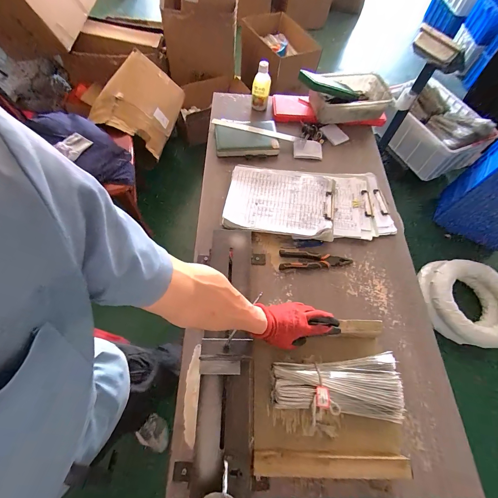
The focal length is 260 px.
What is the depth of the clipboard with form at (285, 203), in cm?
77.1
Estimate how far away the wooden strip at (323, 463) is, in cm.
47.1
